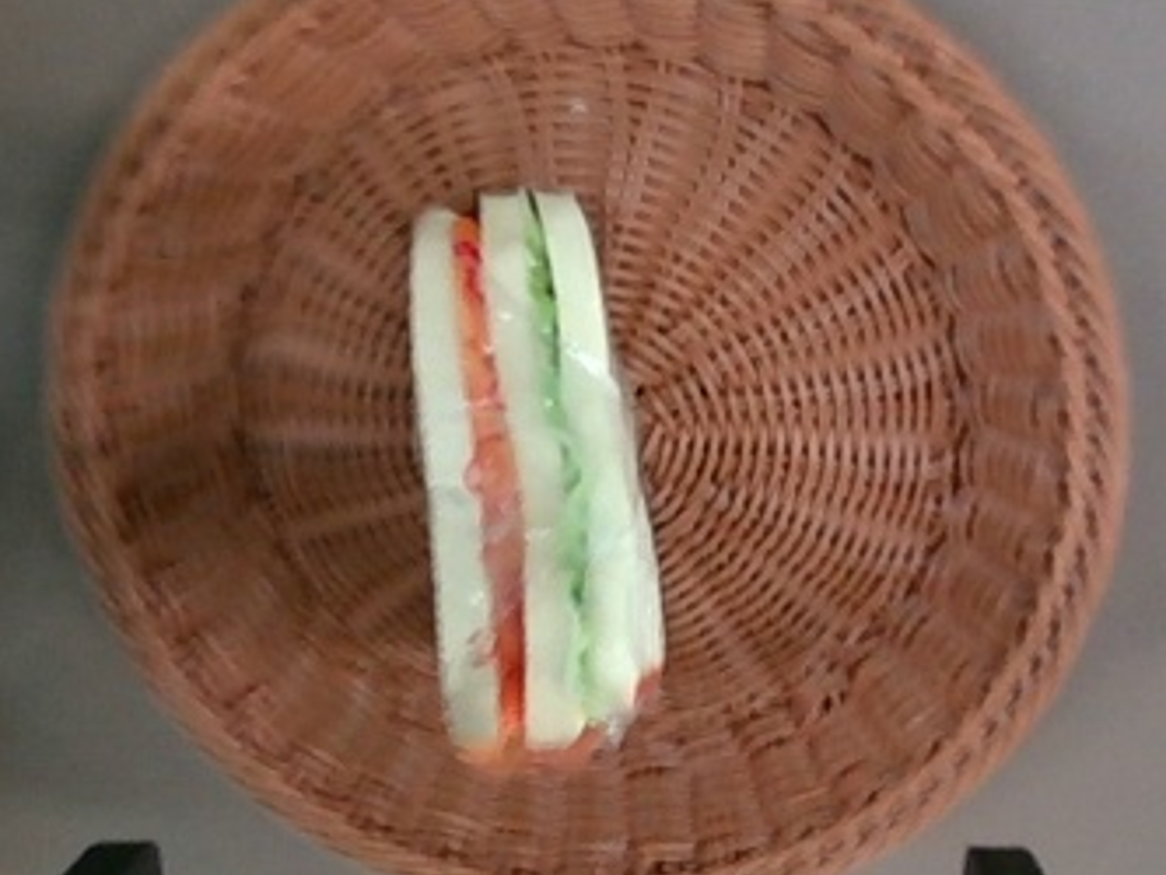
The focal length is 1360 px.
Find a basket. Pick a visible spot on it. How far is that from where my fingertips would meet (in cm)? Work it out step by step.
Where the fingertips would meet: pixel (573, 866), depth ≈ 16.3 cm
Basket: pixel (912, 274), depth ≈ 39.1 cm
Ahead = object depth − fingertip depth = 39.1 − 16.3 = 22.8 cm
Right of the fingertips ≈ 8.0 cm
Down from the fingertips ≈ -9.7 cm
Distance = √(ahead² + right² + down²) = √(22.8² + 8.0² + (-9.7)²) = 26.0 cm
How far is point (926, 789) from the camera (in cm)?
38.7
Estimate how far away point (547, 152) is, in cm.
38.3
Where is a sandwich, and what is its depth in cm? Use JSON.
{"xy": [537, 477], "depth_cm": 33.4}
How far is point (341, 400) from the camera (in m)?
0.410
